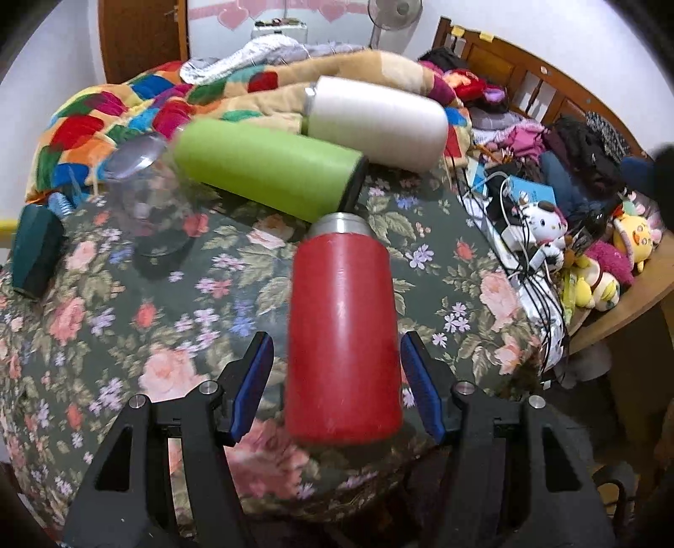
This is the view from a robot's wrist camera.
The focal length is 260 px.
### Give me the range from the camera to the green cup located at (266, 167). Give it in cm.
17.3

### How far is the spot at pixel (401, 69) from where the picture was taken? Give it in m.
0.491

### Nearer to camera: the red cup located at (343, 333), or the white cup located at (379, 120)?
red cup

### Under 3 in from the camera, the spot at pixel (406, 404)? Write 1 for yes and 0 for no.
0

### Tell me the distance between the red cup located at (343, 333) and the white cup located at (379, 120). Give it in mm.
189

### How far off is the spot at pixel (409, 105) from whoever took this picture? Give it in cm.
19.9

